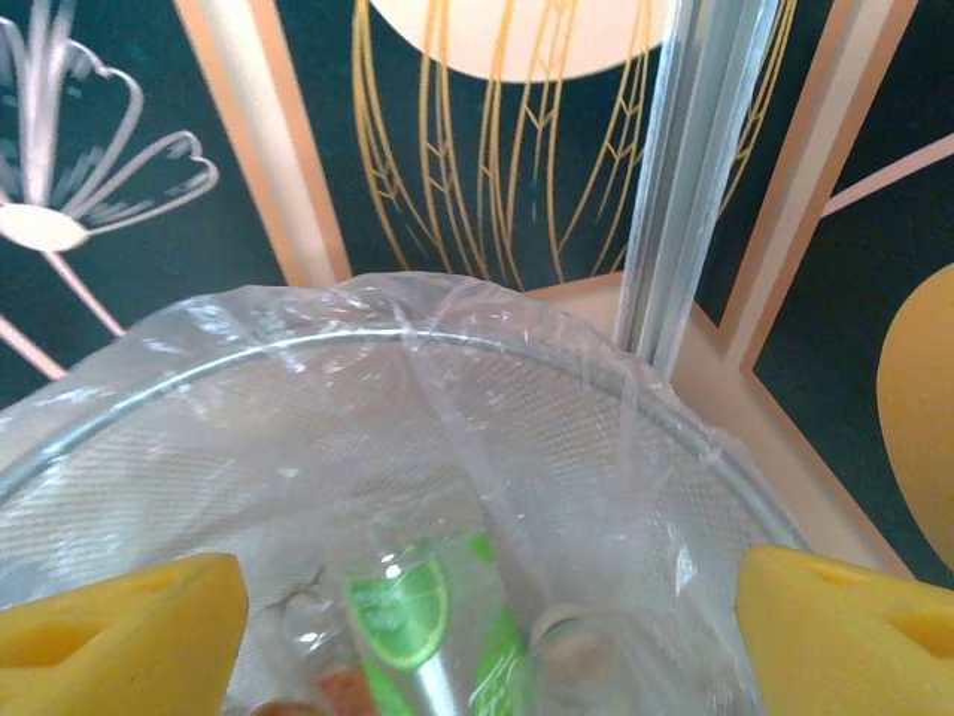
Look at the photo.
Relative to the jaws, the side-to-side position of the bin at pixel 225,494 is 101 mm to the left.
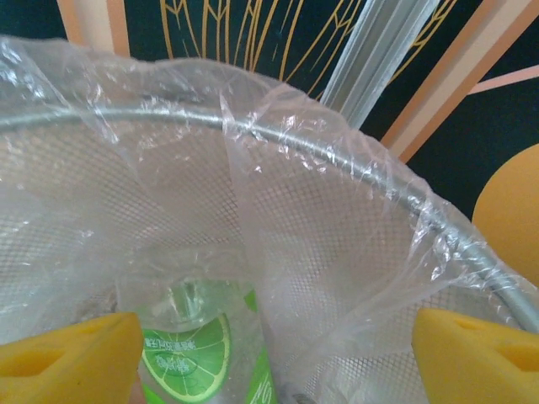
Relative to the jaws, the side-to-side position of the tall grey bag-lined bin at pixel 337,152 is 23 mm to the right.
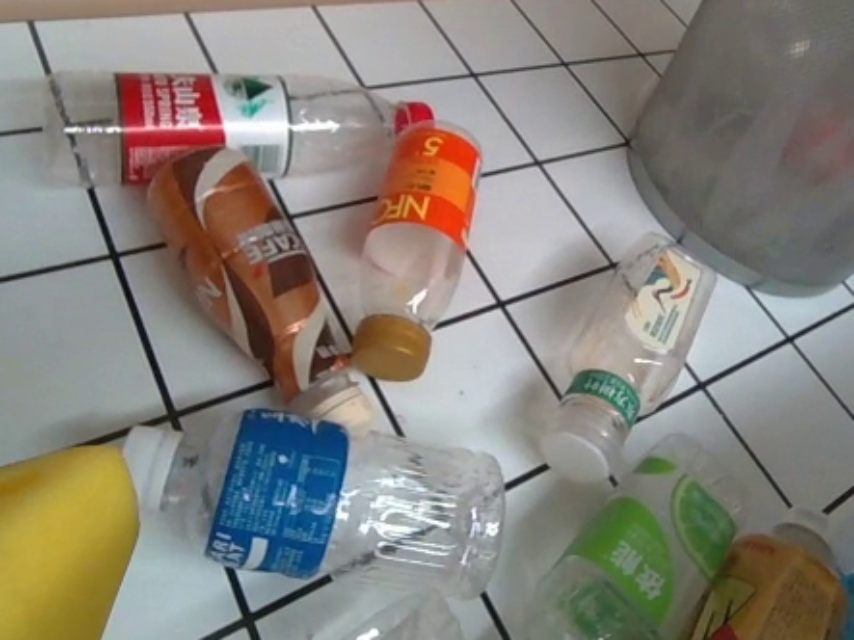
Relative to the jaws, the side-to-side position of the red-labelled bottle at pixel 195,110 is 168 mm to the left.
